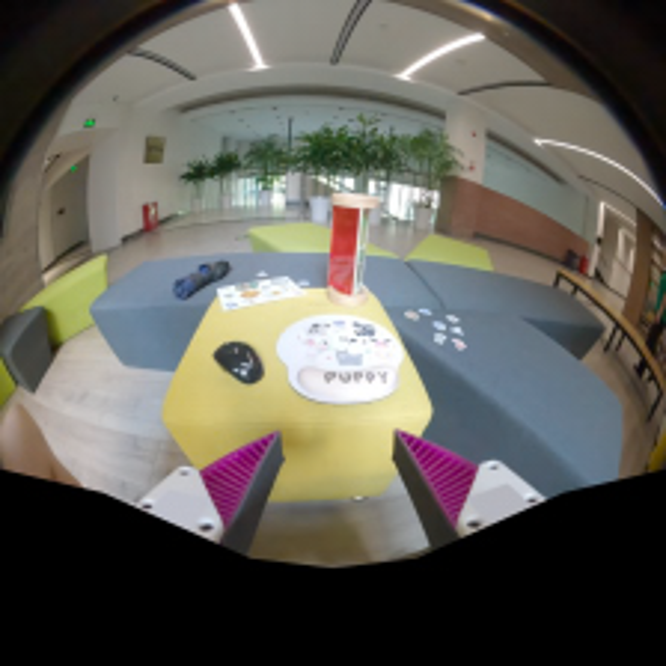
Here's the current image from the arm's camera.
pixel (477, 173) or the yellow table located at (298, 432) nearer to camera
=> the yellow table located at (298, 432)
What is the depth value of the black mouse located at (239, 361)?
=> approx. 37.8 cm
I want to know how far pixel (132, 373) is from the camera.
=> approx. 89.6 cm
